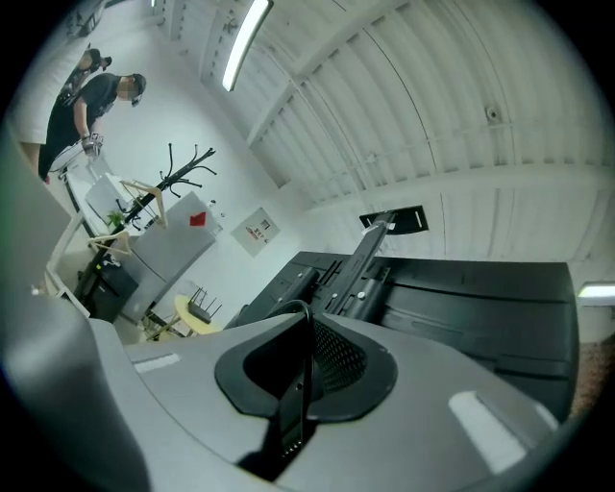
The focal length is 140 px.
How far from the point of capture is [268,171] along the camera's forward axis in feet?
7.378

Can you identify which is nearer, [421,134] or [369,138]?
[421,134]

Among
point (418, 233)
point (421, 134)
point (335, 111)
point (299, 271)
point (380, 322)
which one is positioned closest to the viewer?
point (380, 322)

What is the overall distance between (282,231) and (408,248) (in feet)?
6.277

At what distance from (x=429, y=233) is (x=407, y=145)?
1.043 metres

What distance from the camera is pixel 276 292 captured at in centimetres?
69.1

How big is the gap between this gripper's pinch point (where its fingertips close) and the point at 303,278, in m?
0.293

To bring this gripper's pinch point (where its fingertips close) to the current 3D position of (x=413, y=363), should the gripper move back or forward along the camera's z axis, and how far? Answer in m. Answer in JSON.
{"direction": "back", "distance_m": 0.064}

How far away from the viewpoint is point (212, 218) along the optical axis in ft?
4.400

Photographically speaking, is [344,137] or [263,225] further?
[263,225]

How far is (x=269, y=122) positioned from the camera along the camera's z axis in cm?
164.4

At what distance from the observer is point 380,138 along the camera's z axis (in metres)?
1.135

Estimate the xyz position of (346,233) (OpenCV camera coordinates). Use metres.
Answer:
(0.660, -0.169, 2.533)

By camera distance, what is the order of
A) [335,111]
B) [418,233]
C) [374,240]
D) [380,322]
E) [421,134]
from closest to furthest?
[380,322], [374,240], [421,134], [335,111], [418,233]

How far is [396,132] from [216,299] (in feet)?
8.983

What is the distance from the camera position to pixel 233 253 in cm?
181.9

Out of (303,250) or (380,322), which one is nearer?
(380,322)

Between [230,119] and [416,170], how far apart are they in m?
2.811

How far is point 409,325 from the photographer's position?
186mm

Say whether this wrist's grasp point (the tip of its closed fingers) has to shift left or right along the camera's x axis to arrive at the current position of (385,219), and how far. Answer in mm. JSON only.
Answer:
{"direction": "right", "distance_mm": 252}

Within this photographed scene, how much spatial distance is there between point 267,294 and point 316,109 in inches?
72.27

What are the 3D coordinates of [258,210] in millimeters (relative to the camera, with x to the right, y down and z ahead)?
(-733, -474, 2022)

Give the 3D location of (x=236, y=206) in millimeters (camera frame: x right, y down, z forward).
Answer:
(-1028, -530, 1901)

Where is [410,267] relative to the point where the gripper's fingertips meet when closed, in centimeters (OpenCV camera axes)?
(29.9, 1.7, 25.9)

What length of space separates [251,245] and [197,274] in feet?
2.643

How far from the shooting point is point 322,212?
2220 millimetres

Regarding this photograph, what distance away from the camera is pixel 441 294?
24.6 cm
